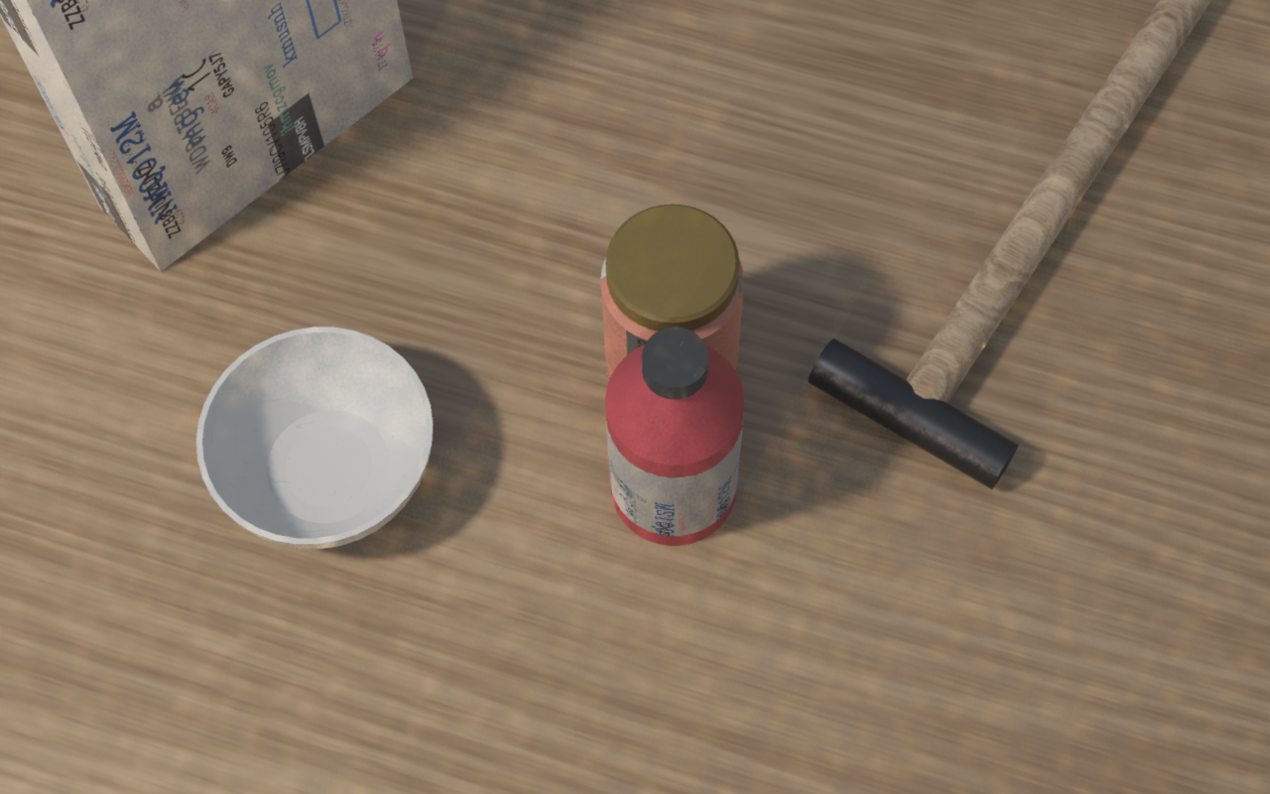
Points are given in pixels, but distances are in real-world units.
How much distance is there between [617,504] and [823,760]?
0.16m

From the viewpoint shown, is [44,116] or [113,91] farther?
[44,116]

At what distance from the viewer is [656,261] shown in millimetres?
954

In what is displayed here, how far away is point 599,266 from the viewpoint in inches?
42.76

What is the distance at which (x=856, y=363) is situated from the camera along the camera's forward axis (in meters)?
1.03

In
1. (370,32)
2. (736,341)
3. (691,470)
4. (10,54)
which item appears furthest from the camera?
(10,54)

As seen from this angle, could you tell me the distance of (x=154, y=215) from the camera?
1.04 meters

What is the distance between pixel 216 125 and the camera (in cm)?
102.9

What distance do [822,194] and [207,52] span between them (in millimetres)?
342

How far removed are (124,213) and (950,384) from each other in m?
0.44

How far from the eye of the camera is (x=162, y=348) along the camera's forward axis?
1069mm

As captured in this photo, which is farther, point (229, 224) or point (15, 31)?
point (229, 224)

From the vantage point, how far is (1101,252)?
108.5 cm

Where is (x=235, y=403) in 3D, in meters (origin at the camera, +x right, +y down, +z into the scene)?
(-0.205, 0.003, 1.022)

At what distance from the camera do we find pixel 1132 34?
1143 mm

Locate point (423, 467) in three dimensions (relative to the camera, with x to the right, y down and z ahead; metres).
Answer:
(-0.105, 0.035, 0.986)

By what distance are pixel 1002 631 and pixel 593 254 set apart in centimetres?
29.8
